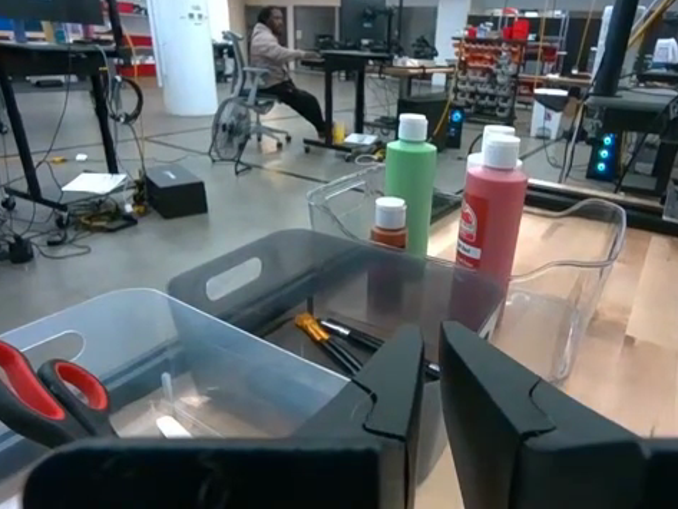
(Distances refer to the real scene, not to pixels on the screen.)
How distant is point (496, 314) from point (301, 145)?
176.92 inches

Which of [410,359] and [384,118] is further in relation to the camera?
[384,118]

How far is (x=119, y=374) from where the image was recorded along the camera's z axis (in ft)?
1.01

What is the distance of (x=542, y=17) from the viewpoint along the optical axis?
4.81 m

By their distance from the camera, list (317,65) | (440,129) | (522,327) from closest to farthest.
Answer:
(522,327)
(317,65)
(440,129)

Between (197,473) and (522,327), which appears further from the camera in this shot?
(522,327)

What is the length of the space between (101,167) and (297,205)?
1519 mm

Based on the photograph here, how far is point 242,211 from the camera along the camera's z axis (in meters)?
3.04

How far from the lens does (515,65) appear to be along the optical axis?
4842 millimetres

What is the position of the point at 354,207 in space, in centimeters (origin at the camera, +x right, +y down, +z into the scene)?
(1.6, -4.6, 45.1)

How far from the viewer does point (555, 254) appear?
1.803ft

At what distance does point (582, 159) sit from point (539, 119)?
117.6 centimetres

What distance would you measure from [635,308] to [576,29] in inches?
224.73

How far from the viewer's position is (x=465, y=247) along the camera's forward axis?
375 mm

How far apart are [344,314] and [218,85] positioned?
5817mm

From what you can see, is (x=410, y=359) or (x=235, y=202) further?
(x=235, y=202)

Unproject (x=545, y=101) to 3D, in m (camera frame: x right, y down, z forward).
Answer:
(2.250, -1.677, 4.847)

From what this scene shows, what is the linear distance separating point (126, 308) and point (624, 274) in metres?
0.50

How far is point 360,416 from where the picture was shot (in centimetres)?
6.3

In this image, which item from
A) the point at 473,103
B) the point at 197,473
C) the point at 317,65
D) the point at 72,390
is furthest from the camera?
the point at 473,103

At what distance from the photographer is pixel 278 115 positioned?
16.443 ft

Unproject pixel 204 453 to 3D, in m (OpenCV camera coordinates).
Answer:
(-0.010, 0.015, 0.036)

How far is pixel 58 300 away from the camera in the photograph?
2068 mm
